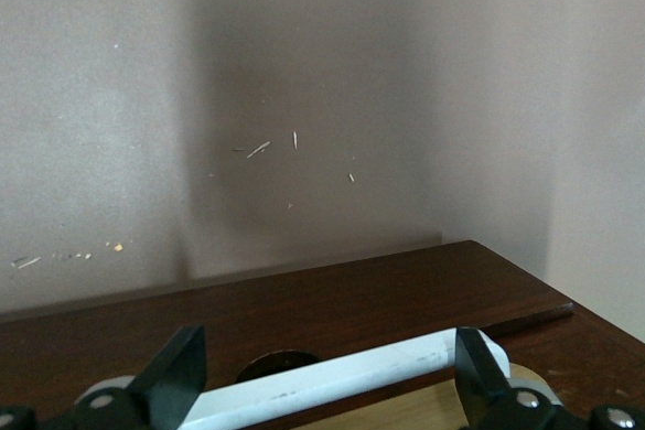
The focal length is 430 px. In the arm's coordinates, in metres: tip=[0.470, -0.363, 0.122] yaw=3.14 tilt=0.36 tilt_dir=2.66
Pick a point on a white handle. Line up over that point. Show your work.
White handle: pixel (330, 388)
Spot straight below the gripper: (278, 227)
Error right in the image ≈ -0.003 m
Error up in the image ≈ -0.016 m
Image right, in the arm's axes = (cos(yaw), sin(yaw)) = (cos(3.14), sin(3.14)) = (-1.000, 0.002)
Image up, in the arm's axes = (-sin(yaw), cos(yaw)) = (-0.002, -1.000)
Move = error right * image right + error up * image up = -0.003 * (-1.000, 0.002) + (-0.016) * (-0.002, -1.000) = (0.003, 0.016) m
New position = tip + move = (0.470, -0.363) + (0.003, 0.016) = (0.473, -0.347) m
Length of the move = sqrt(0.003^2 + 0.016^2) = 0.016 m
Lined up before the move (within 0.02 m)? 0.016 < 0.02, so yes
